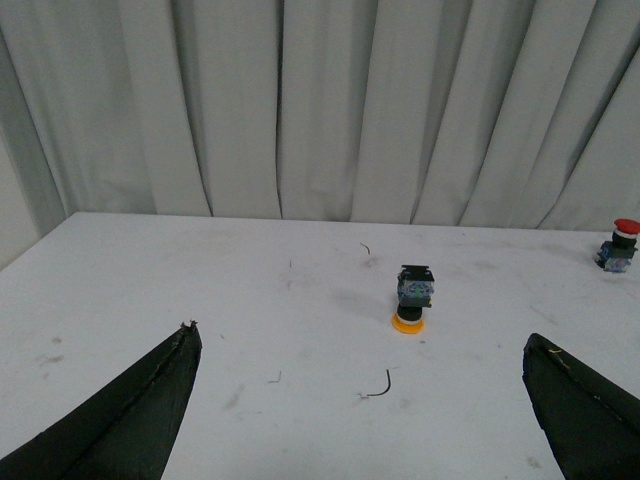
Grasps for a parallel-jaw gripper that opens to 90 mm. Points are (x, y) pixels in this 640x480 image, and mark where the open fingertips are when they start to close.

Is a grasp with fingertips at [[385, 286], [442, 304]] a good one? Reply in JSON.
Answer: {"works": true}

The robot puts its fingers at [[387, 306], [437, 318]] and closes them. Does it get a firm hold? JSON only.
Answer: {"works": false, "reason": "slips"}

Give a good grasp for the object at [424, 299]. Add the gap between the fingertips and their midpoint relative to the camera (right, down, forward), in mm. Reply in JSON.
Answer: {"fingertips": [[389, 291], [436, 299]], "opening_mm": 53, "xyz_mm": [105, 56, 452]}

